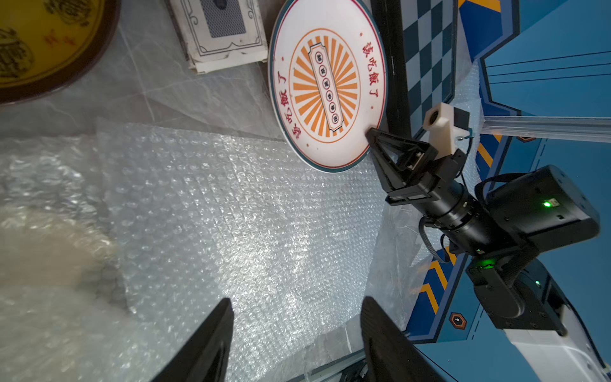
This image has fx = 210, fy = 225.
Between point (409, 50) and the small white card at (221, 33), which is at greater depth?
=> point (409, 50)
